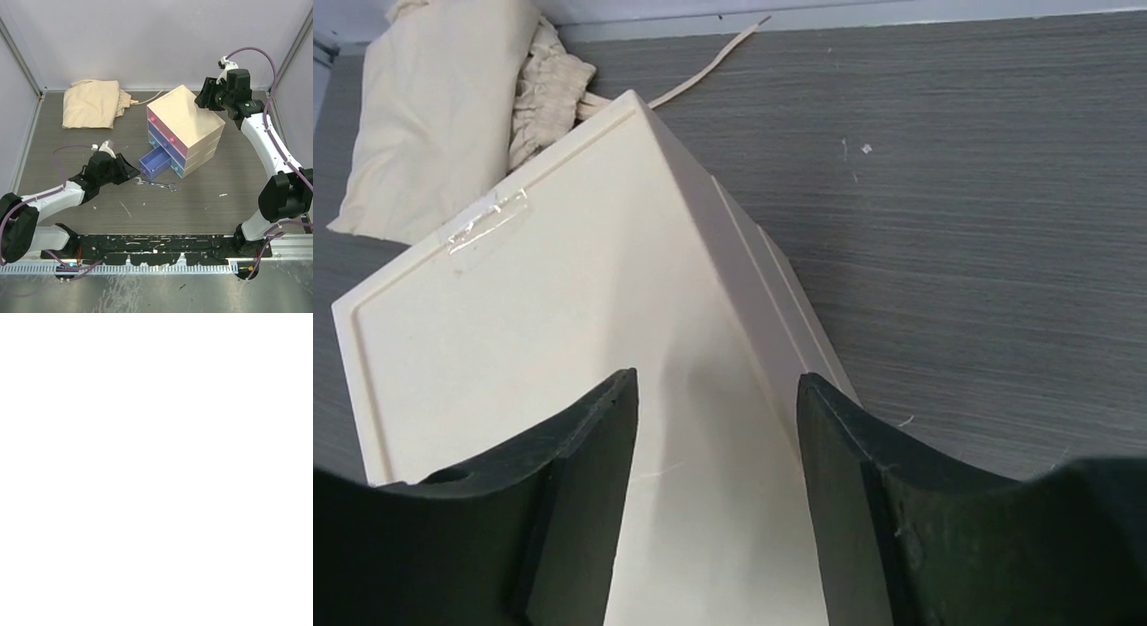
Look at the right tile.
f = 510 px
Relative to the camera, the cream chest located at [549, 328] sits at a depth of 18.8 centimeters.
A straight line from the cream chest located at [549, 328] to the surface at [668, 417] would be 5.9 centimeters long.
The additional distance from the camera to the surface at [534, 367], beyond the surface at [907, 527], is 12.9 centimeters.
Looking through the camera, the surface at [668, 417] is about 16.6 centimeters away.
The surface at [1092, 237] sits 33.8 centimeters from the camera.
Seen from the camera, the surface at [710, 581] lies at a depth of 15.3 centimeters.
